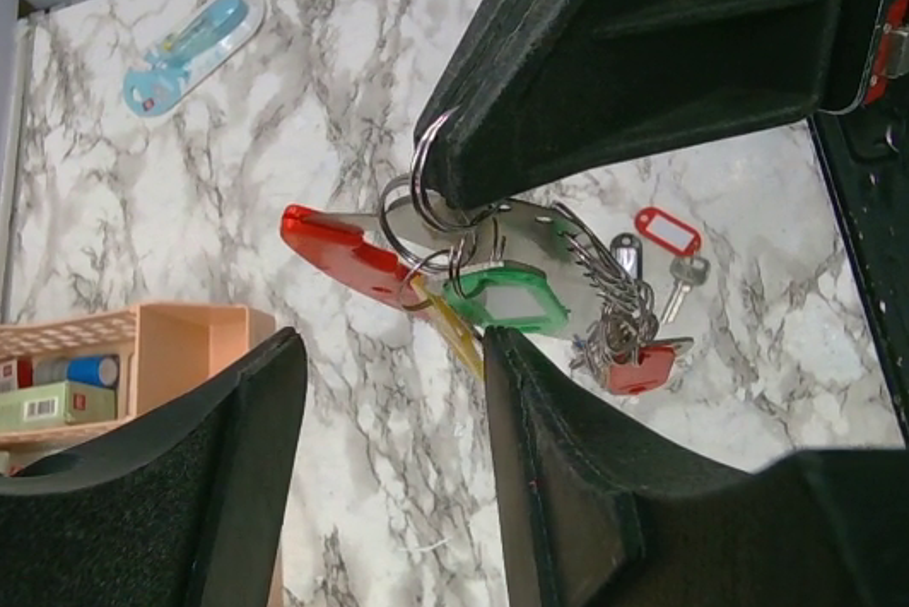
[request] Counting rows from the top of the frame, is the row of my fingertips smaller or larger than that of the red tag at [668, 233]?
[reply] Larger
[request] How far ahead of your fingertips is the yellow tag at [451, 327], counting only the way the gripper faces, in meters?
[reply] About 0.01 m
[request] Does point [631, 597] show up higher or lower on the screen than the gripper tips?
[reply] Lower
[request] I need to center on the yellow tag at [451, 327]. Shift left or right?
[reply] Right
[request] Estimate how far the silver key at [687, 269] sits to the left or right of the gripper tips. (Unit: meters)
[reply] 0.19 m to the right
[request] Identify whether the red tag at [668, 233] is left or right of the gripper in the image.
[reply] Right
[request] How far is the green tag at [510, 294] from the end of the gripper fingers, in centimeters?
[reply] About 3 cm
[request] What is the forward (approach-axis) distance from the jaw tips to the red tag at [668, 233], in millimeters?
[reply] About 233 mm
